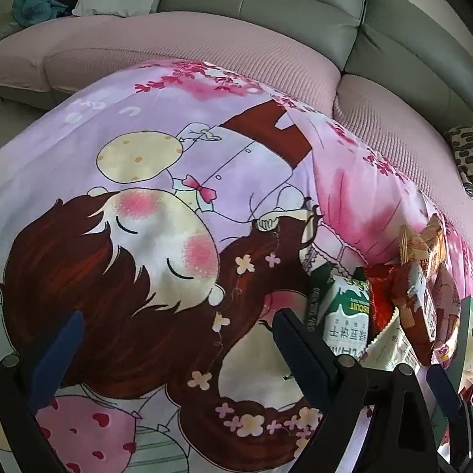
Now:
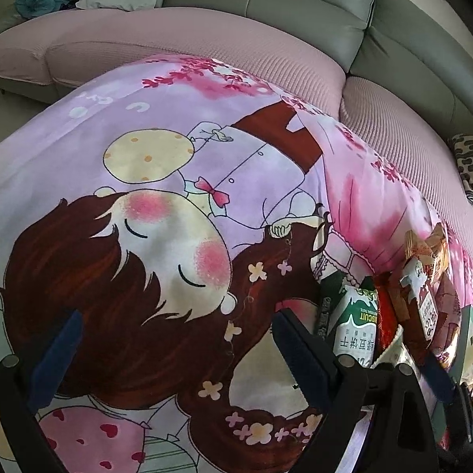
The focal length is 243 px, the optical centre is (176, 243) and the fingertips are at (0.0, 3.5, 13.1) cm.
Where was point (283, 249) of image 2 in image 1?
[271, 241]
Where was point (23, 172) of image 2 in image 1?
[21, 175]
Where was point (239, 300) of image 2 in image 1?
[227, 292]
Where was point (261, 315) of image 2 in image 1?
[250, 306]
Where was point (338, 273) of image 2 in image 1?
[327, 264]
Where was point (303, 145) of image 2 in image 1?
[292, 142]
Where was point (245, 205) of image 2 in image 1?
[233, 200]
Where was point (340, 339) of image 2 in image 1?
[330, 329]
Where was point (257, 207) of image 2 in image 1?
[244, 202]
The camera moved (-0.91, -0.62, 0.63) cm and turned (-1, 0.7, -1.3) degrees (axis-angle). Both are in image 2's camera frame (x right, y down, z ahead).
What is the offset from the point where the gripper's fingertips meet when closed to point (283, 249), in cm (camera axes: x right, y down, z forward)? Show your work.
Same point in image 1: (271, 241)
Lens distortion: too large to triangulate
Depth by eye ≈ 15.3 cm
Right of the camera ≈ 7.3 cm
Down from the camera ≈ 0.4 cm
Offset = (right, down, depth) - fingertips = (7.3, 0.4, 15.3) - (0.0, 3.5, 13.1) = (7.3, -3.1, 2.2) cm
Between the fingers? no
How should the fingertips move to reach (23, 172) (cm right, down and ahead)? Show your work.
Same point in image 1: (21, 175)
Lens distortion: too large to triangulate
Depth by eye ≈ 16.3 cm
Right of the camera ≈ -12.4 cm
Down from the camera ≈ -5.8 cm
Offset = (right, down, depth) - fingertips = (-12.4, -5.8, 16.3) - (0.0, 3.5, 13.1) = (-12.4, -9.3, 3.2) cm
Between the fingers? no
